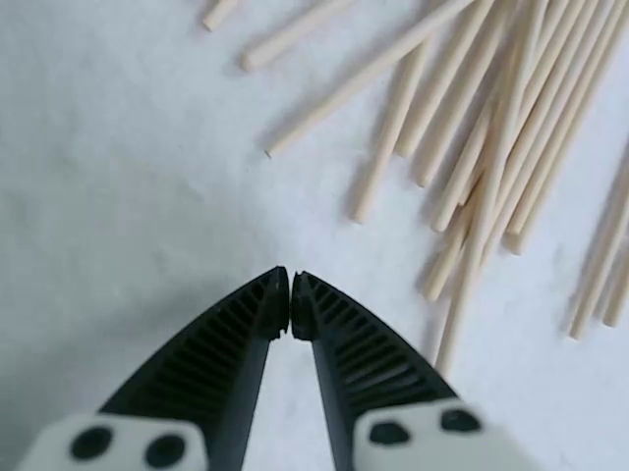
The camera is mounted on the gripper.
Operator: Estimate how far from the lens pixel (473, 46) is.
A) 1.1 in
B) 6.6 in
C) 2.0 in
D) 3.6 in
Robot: B)
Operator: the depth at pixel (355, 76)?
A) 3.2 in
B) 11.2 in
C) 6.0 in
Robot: C)
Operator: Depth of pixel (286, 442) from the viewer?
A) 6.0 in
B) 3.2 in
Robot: A)
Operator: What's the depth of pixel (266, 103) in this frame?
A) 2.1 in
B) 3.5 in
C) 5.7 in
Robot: C)
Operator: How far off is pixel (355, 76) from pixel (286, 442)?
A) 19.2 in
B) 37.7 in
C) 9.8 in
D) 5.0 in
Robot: D)
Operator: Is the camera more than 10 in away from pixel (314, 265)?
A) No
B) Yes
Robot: A)
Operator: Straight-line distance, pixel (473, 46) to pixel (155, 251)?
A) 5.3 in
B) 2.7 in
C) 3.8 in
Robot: A)
